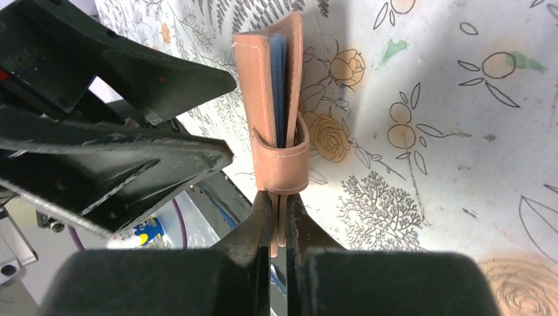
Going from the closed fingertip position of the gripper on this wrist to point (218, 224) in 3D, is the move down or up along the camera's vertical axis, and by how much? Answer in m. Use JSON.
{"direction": "down", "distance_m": 0.059}

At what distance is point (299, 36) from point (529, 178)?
0.090m

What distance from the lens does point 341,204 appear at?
0.543 feet

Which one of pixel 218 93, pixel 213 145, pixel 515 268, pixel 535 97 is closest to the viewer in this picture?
pixel 535 97

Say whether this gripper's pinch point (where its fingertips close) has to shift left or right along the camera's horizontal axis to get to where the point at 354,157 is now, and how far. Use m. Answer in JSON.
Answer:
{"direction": "right", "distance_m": 0.038}

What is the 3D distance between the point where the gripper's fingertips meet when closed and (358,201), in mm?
43

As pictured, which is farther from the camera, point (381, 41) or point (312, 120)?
point (312, 120)

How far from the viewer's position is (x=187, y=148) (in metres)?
0.136

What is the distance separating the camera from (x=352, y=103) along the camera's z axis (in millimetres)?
133

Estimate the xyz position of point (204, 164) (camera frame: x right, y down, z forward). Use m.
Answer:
(-0.039, 0.002, 0.144)

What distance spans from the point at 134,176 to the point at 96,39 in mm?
89

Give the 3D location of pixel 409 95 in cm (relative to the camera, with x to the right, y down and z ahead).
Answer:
(5.0, -2.6, 11.1)

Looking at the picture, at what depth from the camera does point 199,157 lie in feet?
0.459

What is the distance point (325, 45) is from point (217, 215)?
0.260 m

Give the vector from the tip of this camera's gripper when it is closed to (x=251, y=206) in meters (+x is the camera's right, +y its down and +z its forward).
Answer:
(-0.028, 0.024, 0.116)

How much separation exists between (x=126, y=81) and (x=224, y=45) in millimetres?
70

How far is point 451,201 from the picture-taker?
0.113m

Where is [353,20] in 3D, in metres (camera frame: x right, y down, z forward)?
(0.030, -0.059, 0.117)

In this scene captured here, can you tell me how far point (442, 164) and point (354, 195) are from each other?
5.3 cm

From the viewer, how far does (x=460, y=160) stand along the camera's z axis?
0.104 meters

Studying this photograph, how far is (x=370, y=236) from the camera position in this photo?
15.6 cm

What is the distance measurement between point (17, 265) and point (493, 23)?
946 millimetres

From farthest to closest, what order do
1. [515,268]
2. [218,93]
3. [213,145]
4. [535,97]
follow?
[218,93], [213,145], [515,268], [535,97]

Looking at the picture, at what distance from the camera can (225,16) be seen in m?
0.187

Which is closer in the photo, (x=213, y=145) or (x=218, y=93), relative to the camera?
(x=213, y=145)

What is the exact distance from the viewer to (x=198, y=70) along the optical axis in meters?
0.183
